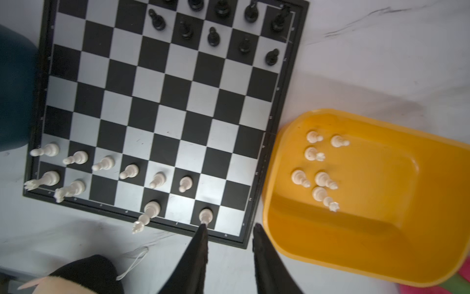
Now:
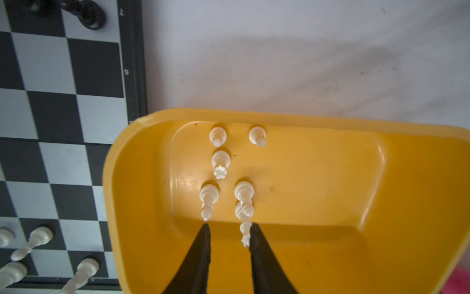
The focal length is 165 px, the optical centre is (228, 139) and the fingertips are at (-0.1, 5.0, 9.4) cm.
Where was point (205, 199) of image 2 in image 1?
[297, 179]
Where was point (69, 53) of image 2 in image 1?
[251, 73]
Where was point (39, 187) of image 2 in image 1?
[199, 148]
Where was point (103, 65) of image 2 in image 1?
[266, 83]
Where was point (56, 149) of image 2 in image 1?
[221, 125]
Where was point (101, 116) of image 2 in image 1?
[255, 110]
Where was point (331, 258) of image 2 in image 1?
[379, 244]
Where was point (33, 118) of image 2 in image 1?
[216, 104]
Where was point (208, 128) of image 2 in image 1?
[306, 131]
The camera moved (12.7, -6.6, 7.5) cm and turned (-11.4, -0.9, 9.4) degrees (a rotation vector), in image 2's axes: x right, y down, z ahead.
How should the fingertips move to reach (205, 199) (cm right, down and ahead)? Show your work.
Match in image 1: (297, 179)
Lens distortion: small
Corrected for the turn = (297, 179) rotated by (11.4, 0.9, -9.4) degrees = (301, 134)
Shift in x = 301 - 205 = 96 px
Pixels from centre = 301 - 228 = 73 px
Depth = (focal length * move right - pixels from centre * move ahead) / shift = (165 * 12.7 - 73 * 7.5) / 96 = (2095.5 - 547.5) / 96 = 1548 / 96 = 16.1 cm
Right of the camera ≈ -2.3 cm
Down from the camera ≈ 5.5 cm
From the fingertips = (right, down, depth) - fingertips = (-2.3, 5.5, 16.1) - (-0.1, 5.0, 9.4) = (-2.2, 0.5, 6.7) cm
Would closing now pinch that exact spot? no
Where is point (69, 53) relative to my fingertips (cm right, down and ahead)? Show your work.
Match in image 1: (251, 73)
Lens distortion: small
Corrected for the turn = (251, 73) rotated by (11.4, 0.9, -9.4) degrees = (241, 27)
Shift in x = 241 - 69 = 172 px
Pixels from centre = 241 - 228 = 13 px
Depth = (focal length * move right - pixels from centre * move ahead) / shift = (165 * 12.7 - 13 * 7.5) / 172 = (2095.5 - 97.5) / 172 = 1998 / 172 = 11.6 cm
Right of the camera ≈ -11.3 cm
Down from the camera ≈ -5.7 cm
From the fingertips = (right, down, depth) - fingertips = (-11.3, -5.7, 11.6) - (-0.1, 5.0, 9.4) = (-11.2, -10.7, 2.2) cm
Would closing now pinch that exact spot? no
